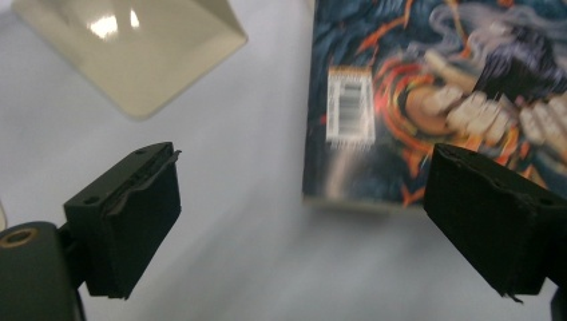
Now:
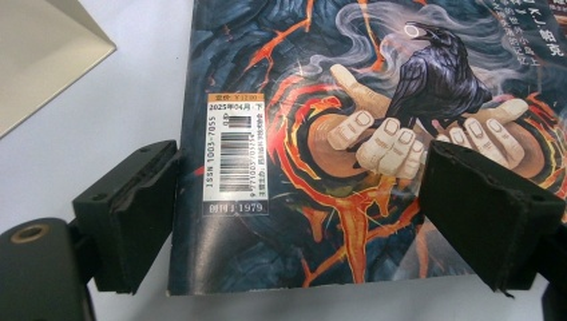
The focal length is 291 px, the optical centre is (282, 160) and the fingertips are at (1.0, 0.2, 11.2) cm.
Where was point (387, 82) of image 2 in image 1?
[473, 66]
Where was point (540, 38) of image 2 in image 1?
out of view
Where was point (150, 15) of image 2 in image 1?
[272, 17]
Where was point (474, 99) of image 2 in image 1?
[559, 84]
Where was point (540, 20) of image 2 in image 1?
out of view
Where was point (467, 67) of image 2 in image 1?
[552, 58]
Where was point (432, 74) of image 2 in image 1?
[516, 63]
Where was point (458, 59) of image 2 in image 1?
[543, 52]
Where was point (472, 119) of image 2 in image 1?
[557, 99]
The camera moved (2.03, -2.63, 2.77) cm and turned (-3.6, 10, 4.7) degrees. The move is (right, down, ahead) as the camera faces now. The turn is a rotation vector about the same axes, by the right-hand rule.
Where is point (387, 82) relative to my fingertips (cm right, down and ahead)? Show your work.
Same point in image 1: (473, 66)
Lens distortion: small
With the camera's turn undone = (473, 66) rotated by (3.6, -10, -4.7) degrees = (402, 42)
Shift in y = 42 - 82 = -40 px
Pixels from centre = 42 - 160 = -118 px
Depth = (focal length * move down - pixels from centre * move ahead) / shift = (291 * (-2.63) - (-118) * 2.77) / (-40) = (-765.33 - (-326.86)) / (-40) = -438.47 / (-40) = 11.0 cm
Right of the camera = (x - centre x) * depth / focal length = (387 - 282) * 11.0 / 291 = 4.0 cm
Down from the camera = (y - centre y) * depth / focal length = (82 - 160) * 11.0 / 291 = -2.9 cm
From the fingertips = (right, down, depth) - fingertips = (4.0, -2.9, 11.0) - (1.0, 0.2, 11.2) = (3.0, -3.1, -0.2) cm
Is that point where the fingertips would close? no
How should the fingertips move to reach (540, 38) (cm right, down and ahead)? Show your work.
Same point in image 1: out of view, so can't triangulate
Depth ~ 14.1 cm
Right of the camera = (x - centre x) * depth / focal length = (540 - 282) * 14.1 / 291 = 12.5 cm
Down from the camera = (y - centre y) * depth / focal length = (38 - 160) * 14.1 / 291 = -5.9 cm
From the fingertips = (right, down, depth) - fingertips = (12.5, -5.9, 14.1) - (1.0, 0.2, 11.2) = (11.5, -6.1, 2.9) cm
Is that point where the fingertips would close? no
